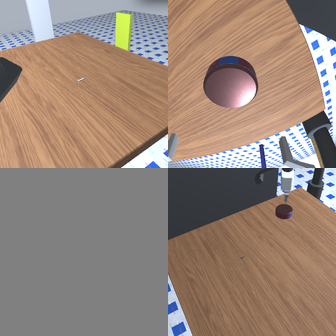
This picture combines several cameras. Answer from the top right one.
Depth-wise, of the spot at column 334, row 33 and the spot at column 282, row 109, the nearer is the spot at column 282, row 109.
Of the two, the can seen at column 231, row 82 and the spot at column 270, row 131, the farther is the spot at column 270, row 131.
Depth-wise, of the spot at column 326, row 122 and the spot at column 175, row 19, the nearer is the spot at column 175, row 19.
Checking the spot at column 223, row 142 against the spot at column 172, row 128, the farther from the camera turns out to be the spot at column 223, row 142.
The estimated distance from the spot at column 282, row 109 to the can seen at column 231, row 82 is 0.16 metres.
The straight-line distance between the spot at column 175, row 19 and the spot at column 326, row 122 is 0.43 metres.
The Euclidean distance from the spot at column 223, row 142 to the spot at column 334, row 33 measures 0.60 metres.
